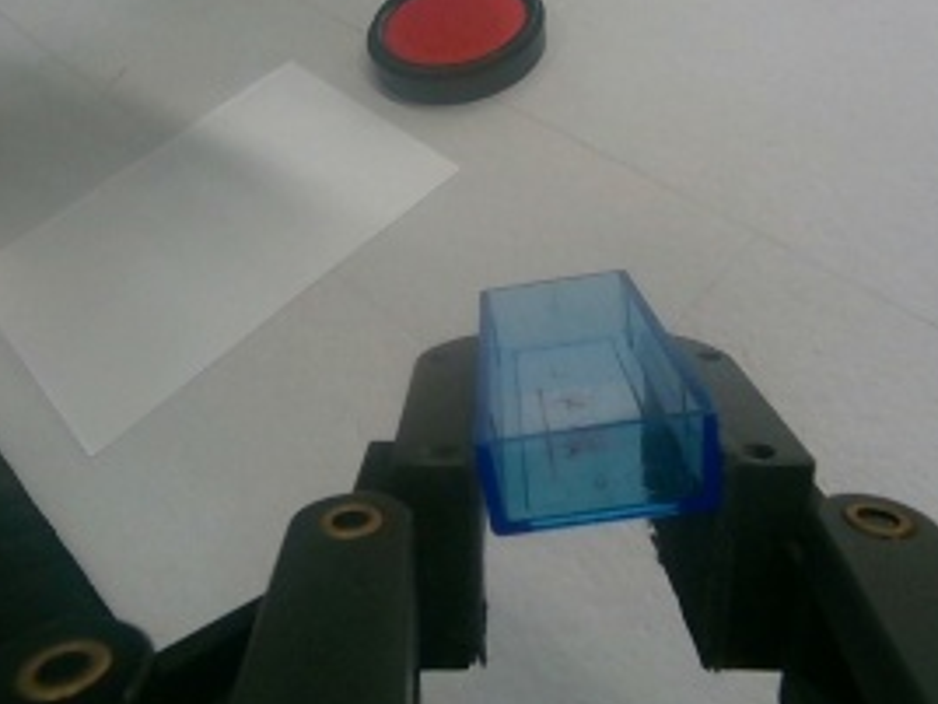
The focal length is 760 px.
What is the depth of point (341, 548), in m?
0.07
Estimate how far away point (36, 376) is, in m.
0.24
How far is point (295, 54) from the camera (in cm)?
31.5
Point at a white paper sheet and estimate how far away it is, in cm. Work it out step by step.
Position in the image: (138, 285)
Endpoints: (30, 364), (380, 119)
Size in pixels = sqrt((380 - 30)^2 + (364 - 119)^2) = 427 px
Real size: about 14.5 cm
Depth = focal length * real size / size in pixels = 760 * 14.5 / 427 = 25.8 cm
